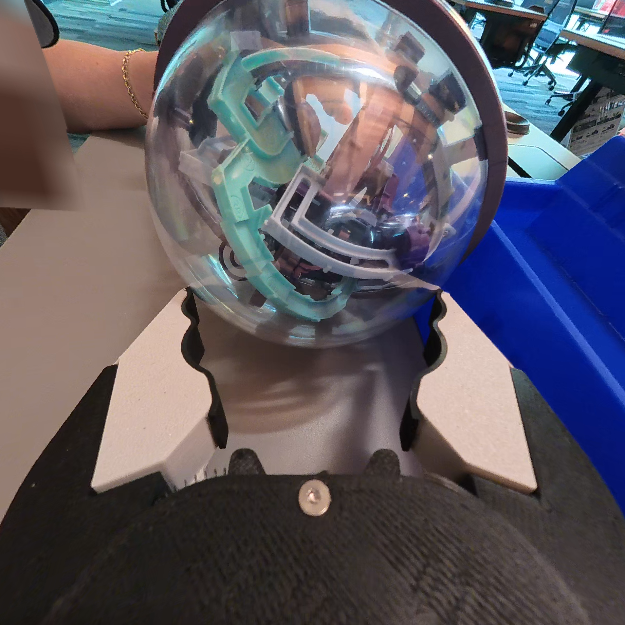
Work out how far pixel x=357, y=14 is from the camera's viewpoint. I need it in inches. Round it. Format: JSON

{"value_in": 3}

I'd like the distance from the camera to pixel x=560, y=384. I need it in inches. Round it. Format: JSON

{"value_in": 4}

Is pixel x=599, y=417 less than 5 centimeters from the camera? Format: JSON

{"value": false}

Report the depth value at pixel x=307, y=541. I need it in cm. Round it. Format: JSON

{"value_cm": 5}

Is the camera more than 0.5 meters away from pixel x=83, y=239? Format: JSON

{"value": false}

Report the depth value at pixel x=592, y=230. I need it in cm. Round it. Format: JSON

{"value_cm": 26}

